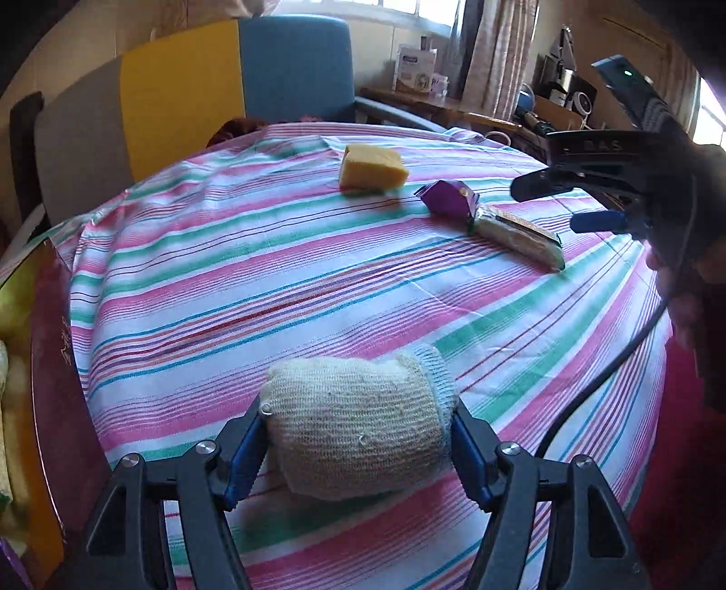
<question>Please report the distance between the lens and point (x=365, y=421). Measure in meters. Digits only.</question>
<answer>0.084</answer>
<question>Please report the distance between the lens and point (x=570, y=402). Measure in meters. Digits only.</question>
<answer>0.132</answer>
<question>Please report the distance between the lens and point (x=234, y=179). Measure in meters. Digits only.</question>
<answer>0.267</answer>
<question>Please report the distance between the lens and point (x=561, y=345). Measure in meters. Digits only.</question>
<answer>0.160</answer>
